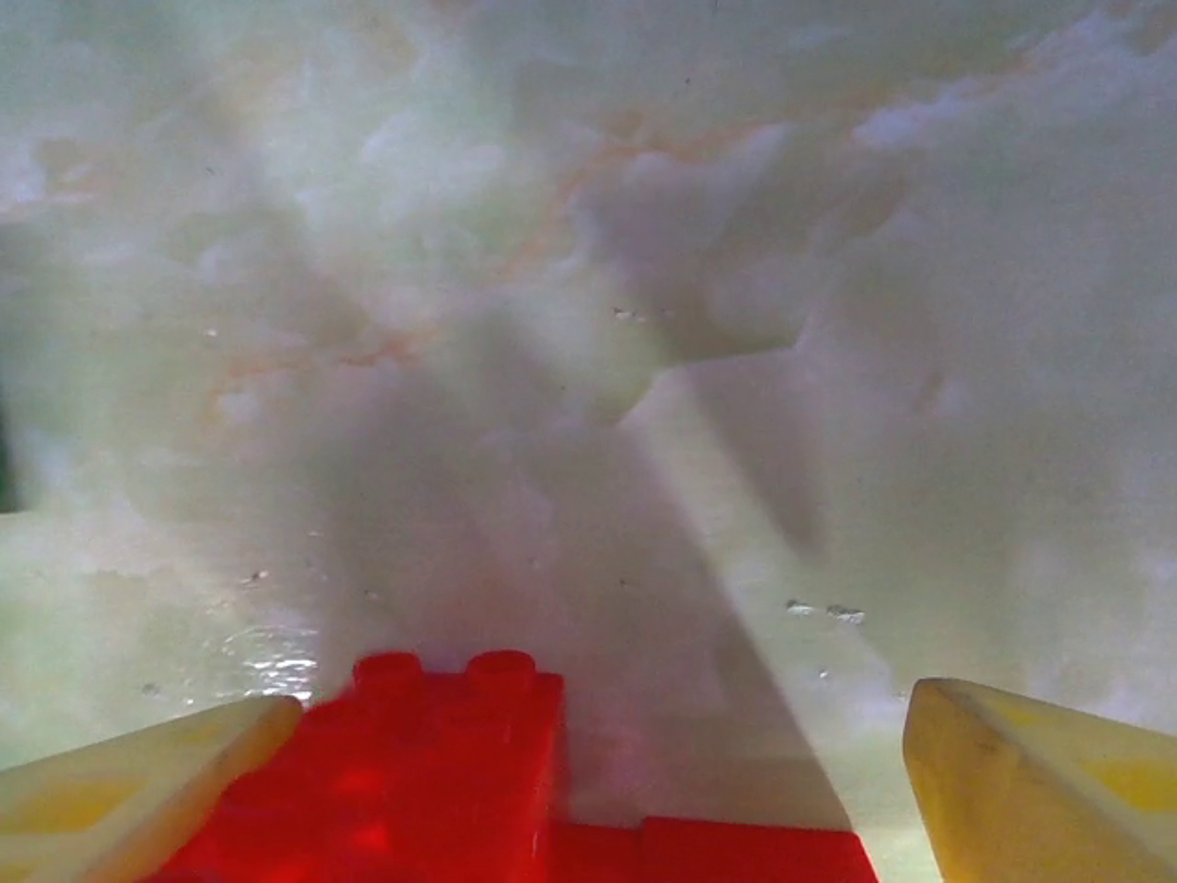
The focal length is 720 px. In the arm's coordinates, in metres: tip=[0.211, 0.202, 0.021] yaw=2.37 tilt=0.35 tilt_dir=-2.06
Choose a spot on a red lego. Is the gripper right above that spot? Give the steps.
Red lego: pixel (418, 777)
Where the gripper would land: (614, 684)
Offset right in the image ≈ -0.019 m
Offset up in the image ≈ 0.002 m
Image right, in the arm's axes = (cos(yaw), sin(yaw)) = (cos(2.37), sin(2.37)) = (-0.717, 0.697)
Image up, in the arm's axes = (-sin(yaw), cos(yaw)) = (-0.697, -0.717)
Move = offset right × image right + offset up × image up = -0.019 × (-0.717, 0.697) + 0.002 × (-0.697, -0.717) = (0.012, -0.015) m
Goal = tip + move = (0.211, 0.202) + (0.012, -0.015) = (0.223, 0.187) m
Distance to move = √(0.012² + (-0.015)²) = 0.019 m
Lined up (within 0.02 m)? 0.019 < 0.02, so yes
